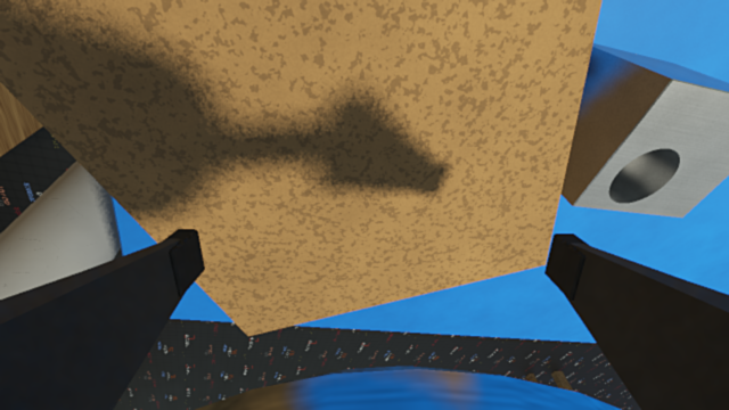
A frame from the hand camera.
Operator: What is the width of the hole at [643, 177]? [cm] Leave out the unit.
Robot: 3
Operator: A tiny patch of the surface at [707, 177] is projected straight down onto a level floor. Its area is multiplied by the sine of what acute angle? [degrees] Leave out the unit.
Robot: 90
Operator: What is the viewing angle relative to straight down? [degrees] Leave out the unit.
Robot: 40
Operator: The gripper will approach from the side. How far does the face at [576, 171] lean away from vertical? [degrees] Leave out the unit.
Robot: 0
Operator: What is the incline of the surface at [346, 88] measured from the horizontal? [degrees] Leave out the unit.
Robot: 0
